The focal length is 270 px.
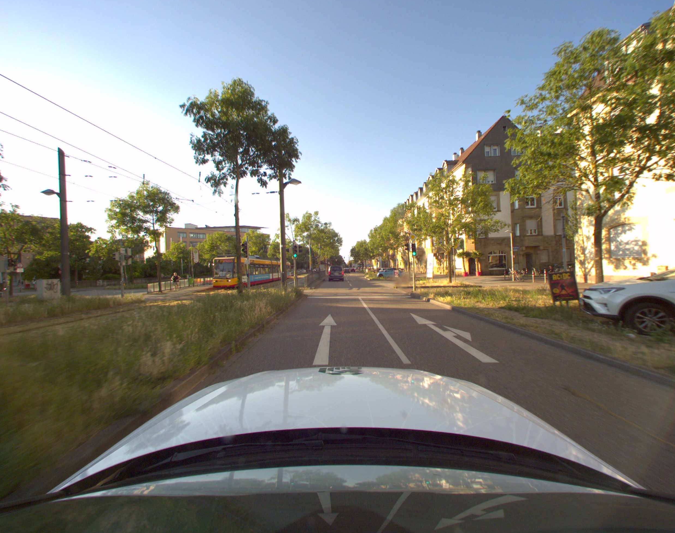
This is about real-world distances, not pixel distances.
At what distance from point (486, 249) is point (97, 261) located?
178 ft

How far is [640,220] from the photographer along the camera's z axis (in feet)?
49.8

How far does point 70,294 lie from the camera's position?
12.7 metres

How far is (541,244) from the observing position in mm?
34015

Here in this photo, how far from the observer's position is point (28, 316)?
33.0ft

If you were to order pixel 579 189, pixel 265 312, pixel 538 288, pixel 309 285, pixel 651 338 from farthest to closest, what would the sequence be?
pixel 309 285
pixel 538 288
pixel 579 189
pixel 265 312
pixel 651 338

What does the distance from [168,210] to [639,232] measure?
31483 mm

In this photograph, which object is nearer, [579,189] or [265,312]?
[265,312]

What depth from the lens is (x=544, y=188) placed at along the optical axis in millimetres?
10551

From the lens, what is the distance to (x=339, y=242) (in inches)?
2334

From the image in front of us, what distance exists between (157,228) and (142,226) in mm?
3003

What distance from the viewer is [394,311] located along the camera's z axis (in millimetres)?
9385

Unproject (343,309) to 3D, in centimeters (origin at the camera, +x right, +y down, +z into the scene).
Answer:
(23, 161, 1004)

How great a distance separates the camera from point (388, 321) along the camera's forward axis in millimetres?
7554

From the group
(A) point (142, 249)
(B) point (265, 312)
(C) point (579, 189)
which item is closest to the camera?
(B) point (265, 312)

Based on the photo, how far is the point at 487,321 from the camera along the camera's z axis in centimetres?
740

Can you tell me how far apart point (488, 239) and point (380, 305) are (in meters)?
30.3

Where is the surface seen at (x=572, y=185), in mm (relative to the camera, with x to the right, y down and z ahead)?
(9093, -3106, 10285)

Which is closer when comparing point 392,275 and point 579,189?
point 579,189

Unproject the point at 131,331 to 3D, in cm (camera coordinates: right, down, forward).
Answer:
(-413, 129, 530)

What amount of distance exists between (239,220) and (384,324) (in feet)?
19.7

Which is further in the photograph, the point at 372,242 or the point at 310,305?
the point at 372,242

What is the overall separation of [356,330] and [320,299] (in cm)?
723
